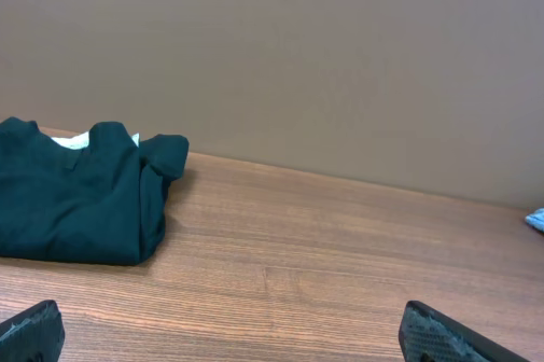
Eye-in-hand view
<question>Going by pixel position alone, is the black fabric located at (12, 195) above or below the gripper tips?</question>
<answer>above</answer>
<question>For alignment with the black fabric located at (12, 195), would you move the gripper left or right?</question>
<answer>left</answer>
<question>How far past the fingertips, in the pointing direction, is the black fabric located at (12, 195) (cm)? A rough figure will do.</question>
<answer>24 cm</answer>
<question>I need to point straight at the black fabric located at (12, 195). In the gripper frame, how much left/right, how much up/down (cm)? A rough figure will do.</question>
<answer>left 22 cm and down 8 cm</answer>
